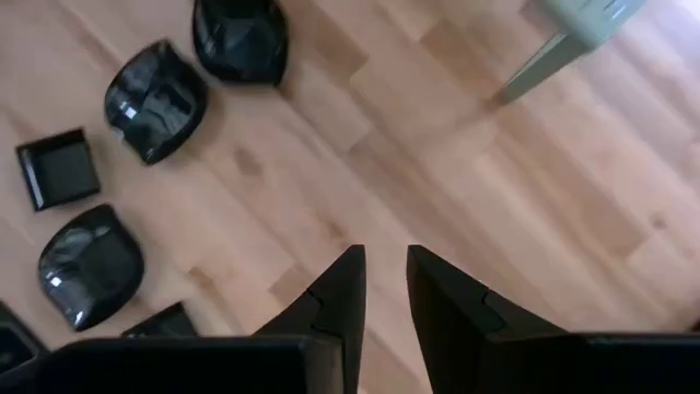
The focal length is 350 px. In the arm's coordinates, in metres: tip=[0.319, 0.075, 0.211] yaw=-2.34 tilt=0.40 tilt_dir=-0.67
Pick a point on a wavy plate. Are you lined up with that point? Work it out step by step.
Wavy plate: pixel (159, 102)
Spot straight below the gripper: (375, 226)
Offset right in the picture ≈ -0.184 m
Offset up in the picture ≈ 0.107 m
Picture right, in the arm's axes = (cos(yaw), sin(yaw)) = (cos(-2.34), sin(-2.34)) = (-0.696, -0.718)
Picture up, in the arm's axes = (-sin(yaw), cos(yaw)) = (0.718, -0.696)
Move = offset right × picture right + offset up × picture up = -0.184 × (-0.696, -0.718) + 0.107 × (0.718, -0.696) = (0.205, 0.058) m
Target = tip + move = (0.319, 0.075) + (0.205, 0.058) = (0.524, 0.133) m
Distance to move = √(0.205² + 0.058²) = 0.213 m
Lined up (within 0.02 m)? 0.213 ≥ 0.02, so no
